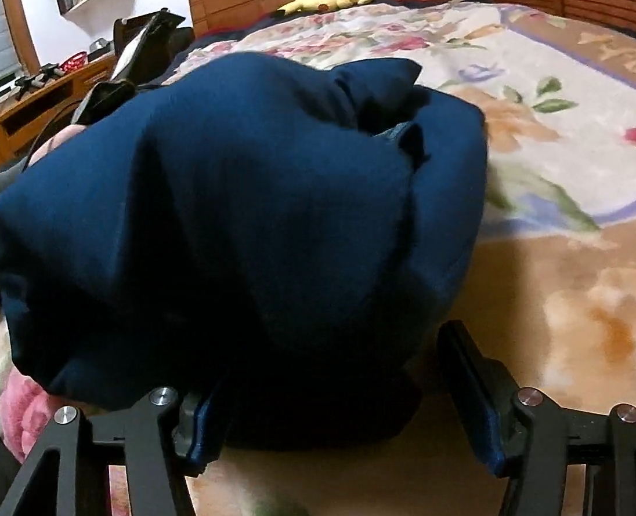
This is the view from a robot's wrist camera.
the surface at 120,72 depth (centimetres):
23.6
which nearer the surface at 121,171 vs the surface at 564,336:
surface at 121,171
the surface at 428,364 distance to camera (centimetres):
11.6
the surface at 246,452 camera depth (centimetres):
11.5
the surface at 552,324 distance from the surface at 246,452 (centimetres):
12.0
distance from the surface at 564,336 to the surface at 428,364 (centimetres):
5.1
